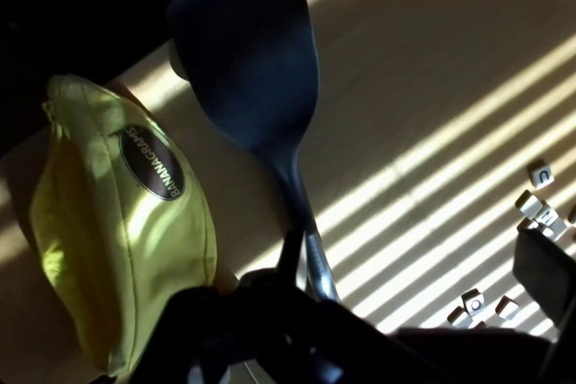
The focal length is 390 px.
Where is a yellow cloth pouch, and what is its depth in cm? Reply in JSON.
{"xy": [121, 223], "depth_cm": 24.3}
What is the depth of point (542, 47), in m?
0.332
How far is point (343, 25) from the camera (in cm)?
29.2
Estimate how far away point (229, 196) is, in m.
0.306
